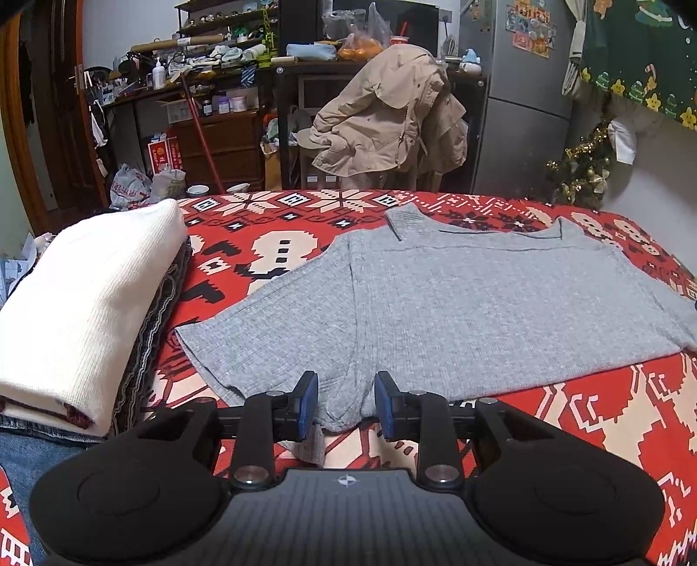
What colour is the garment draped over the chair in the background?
It is beige.
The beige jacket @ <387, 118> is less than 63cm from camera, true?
no
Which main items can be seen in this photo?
Grey shirt, folded clothes, patterned blanket, jacket, chair, fridge, gripper
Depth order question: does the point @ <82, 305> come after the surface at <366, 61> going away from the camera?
no
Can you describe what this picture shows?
A black two-fingered gripper with blue tips faces a garment spread on a patterned cover, with a stack of folded clothes to the left and a cluttered room behind.
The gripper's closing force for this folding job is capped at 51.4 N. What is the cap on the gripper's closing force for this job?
The closing force is capped at 51.4 N.
